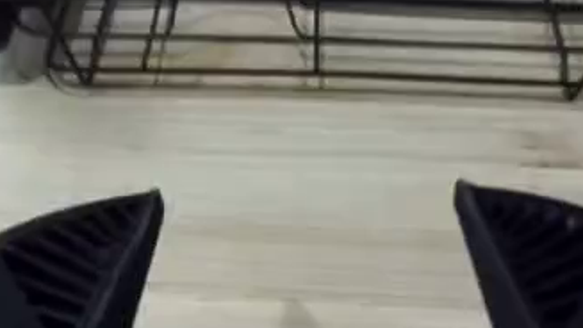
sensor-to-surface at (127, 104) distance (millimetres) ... 421
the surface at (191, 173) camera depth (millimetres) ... 393
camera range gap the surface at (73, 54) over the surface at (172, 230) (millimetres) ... 69
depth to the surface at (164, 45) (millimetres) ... 448
